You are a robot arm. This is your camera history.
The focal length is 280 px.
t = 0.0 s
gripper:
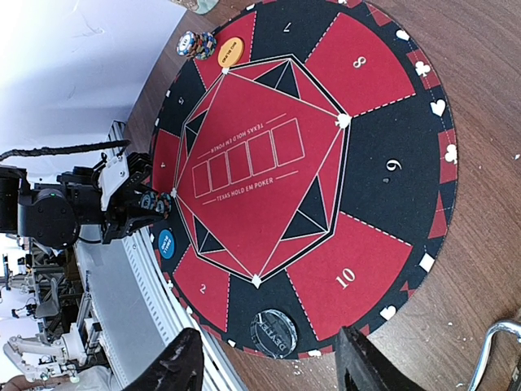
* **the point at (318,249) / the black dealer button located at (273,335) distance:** 4.6 inches
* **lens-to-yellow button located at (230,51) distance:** 14.2 inches
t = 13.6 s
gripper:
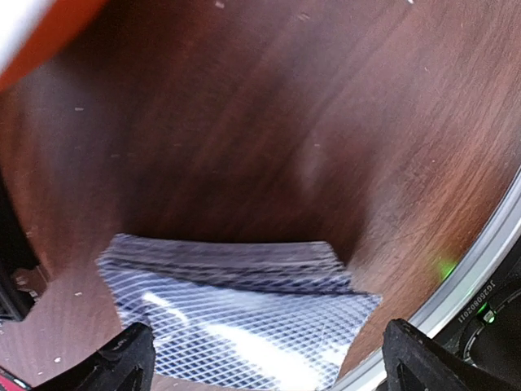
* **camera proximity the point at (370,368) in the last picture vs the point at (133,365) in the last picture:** The point at (133,365) in the last picture
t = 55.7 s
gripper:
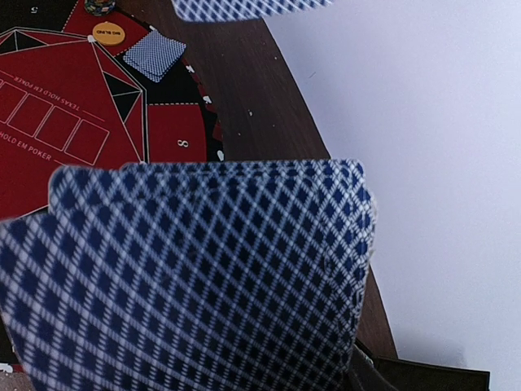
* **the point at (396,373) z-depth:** 13.1 inches
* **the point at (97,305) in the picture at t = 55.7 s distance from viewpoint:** 1.5 inches
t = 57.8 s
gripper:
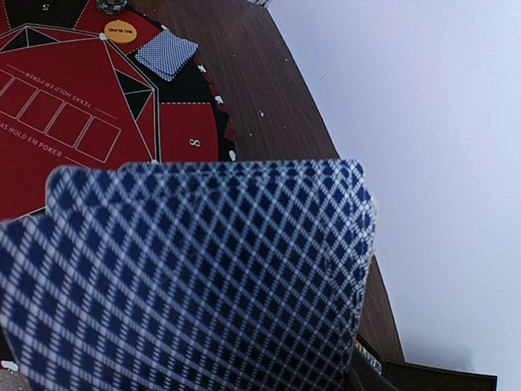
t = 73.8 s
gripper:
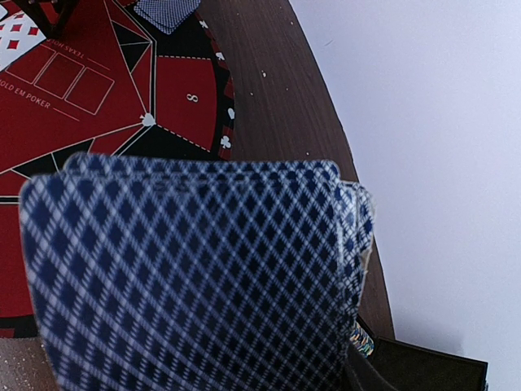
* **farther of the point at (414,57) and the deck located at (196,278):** The point at (414,57)
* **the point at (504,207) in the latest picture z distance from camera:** 12.8 inches
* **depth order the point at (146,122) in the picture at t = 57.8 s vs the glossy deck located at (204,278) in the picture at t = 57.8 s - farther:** The point at (146,122) in the picture at t = 57.8 s
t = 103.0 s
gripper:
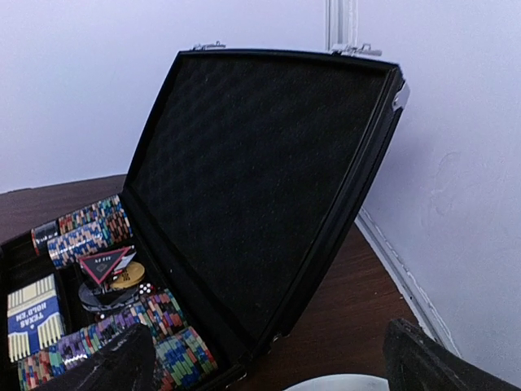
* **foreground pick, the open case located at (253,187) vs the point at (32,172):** The open case located at (253,187)
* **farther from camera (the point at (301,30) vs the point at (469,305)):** The point at (301,30)
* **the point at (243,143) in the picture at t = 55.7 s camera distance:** 15.5 inches
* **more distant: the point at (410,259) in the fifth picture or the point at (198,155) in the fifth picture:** The point at (410,259) in the fifth picture
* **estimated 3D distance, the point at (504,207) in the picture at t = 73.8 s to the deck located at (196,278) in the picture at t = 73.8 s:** 18.9 inches
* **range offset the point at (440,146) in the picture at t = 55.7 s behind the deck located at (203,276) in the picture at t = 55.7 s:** 13.7 inches
